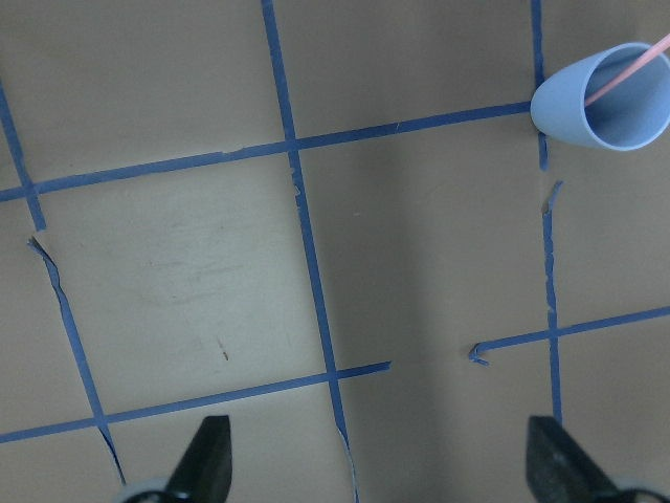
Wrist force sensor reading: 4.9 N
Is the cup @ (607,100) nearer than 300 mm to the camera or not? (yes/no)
no
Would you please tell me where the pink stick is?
The pink stick is partly inside the light blue cup.
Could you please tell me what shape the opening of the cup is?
Round
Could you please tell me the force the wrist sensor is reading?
4.9 N
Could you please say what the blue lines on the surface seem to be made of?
They seem to be made of strips of adhesive tape.
